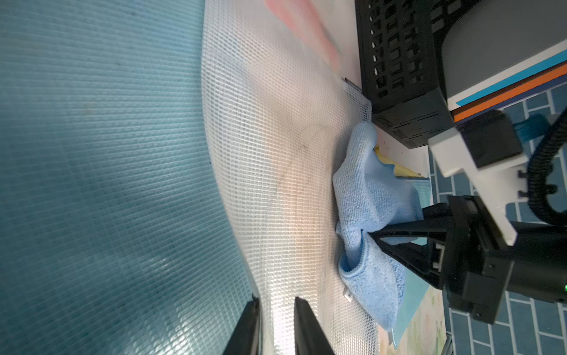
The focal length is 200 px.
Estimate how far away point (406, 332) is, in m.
0.35
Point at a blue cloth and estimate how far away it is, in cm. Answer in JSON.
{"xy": [376, 200], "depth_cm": 19.9}
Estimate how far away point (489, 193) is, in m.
0.15
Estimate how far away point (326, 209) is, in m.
0.20
